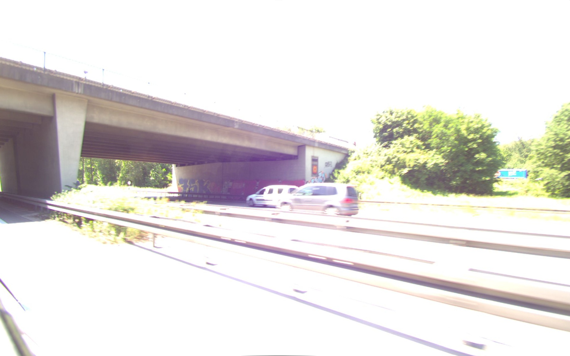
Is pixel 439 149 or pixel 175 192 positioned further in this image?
pixel 175 192

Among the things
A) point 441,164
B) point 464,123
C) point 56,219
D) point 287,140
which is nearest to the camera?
point 56,219

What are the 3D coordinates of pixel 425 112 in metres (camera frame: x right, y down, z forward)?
(18.14, -7.79, 36.99)

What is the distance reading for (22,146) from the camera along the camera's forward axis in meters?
21.2

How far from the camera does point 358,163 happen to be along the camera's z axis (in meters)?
35.4

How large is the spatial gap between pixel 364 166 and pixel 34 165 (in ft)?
95.3

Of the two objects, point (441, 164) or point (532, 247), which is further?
point (441, 164)

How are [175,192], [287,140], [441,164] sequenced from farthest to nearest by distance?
[175,192] → [441,164] → [287,140]

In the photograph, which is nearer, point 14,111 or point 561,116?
point 14,111

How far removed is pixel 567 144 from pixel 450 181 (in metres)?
12.1

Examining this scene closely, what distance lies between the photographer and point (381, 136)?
1441 inches

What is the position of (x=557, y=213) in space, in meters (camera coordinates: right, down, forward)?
(15.72, 2.03, 16.82)

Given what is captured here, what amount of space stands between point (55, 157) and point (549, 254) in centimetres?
1880

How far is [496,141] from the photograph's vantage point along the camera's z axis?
117 ft

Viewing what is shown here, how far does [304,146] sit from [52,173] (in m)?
21.7

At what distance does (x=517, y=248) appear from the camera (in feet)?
14.1

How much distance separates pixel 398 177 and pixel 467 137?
11.2 m

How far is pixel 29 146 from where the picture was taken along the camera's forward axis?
64.2 feet

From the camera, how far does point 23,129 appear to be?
20394 mm

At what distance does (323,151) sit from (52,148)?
25342 millimetres

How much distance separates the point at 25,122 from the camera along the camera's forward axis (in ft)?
53.5

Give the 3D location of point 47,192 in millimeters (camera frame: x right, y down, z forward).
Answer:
(-13260, 832, 16818)

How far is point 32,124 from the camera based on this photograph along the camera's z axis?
18.4 metres
